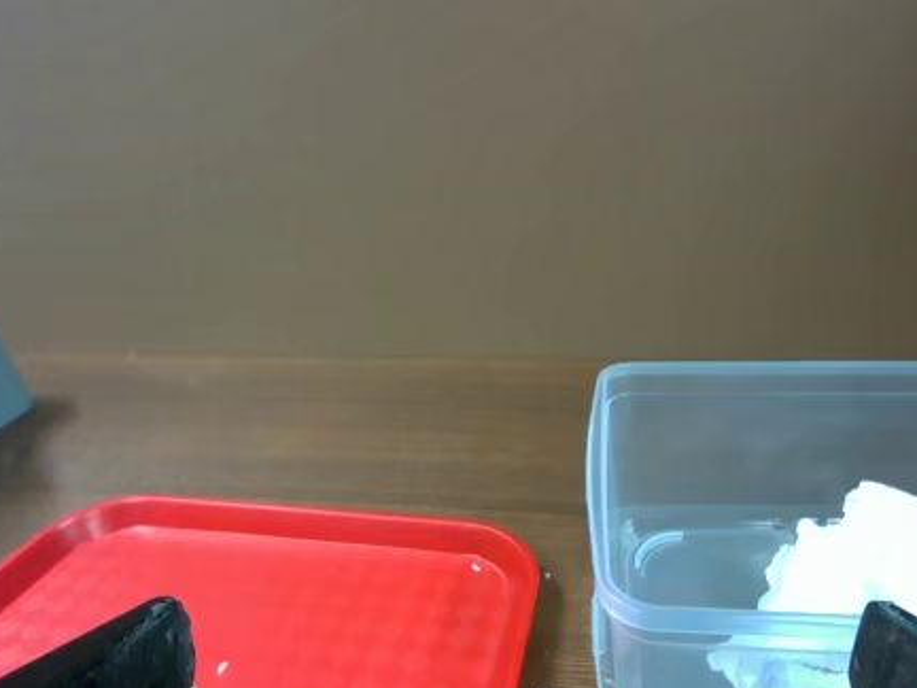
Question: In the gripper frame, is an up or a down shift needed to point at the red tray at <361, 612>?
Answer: down

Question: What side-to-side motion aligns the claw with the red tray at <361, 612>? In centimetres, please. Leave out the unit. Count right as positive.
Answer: -8.4

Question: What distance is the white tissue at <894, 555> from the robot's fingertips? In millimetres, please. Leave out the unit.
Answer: 262

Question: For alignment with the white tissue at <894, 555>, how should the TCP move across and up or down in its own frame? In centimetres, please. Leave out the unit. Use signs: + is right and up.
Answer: [16.0, -12.1]

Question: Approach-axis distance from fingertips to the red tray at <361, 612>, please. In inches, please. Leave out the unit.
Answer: 7.9

